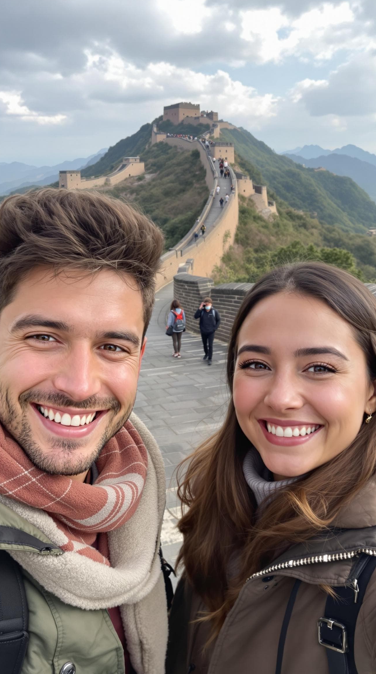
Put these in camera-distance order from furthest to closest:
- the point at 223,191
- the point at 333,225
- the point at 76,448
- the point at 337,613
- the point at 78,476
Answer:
1. the point at 333,225
2. the point at 223,191
3. the point at 78,476
4. the point at 76,448
5. the point at 337,613

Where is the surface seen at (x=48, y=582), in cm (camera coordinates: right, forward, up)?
(-29, 95, -51)

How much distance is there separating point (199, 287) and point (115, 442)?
9.41 metres

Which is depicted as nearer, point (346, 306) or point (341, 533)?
point (341, 533)

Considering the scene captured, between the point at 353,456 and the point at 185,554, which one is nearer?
the point at 353,456

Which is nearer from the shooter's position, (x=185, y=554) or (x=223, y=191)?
(x=185, y=554)

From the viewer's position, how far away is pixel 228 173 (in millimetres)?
42198

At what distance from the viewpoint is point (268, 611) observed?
3.63 ft

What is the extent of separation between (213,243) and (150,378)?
65.0 feet

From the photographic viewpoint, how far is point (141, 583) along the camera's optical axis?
1168 millimetres

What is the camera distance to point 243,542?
142cm

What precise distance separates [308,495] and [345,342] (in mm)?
409

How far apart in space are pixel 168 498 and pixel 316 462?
2579 millimetres

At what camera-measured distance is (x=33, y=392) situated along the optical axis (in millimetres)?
1093

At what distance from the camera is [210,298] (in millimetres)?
9676

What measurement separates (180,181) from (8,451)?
48.1 m

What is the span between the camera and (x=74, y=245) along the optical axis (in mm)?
1150

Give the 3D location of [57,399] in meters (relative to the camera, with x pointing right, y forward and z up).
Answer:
(-0.31, 1.09, -0.15)

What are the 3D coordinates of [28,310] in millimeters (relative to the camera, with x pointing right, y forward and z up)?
(-383, 1118, 64)

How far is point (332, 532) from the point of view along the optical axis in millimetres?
1059

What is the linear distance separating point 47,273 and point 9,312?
136mm

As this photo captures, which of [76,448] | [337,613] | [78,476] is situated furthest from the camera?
[78,476]

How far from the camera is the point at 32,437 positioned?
1093 mm
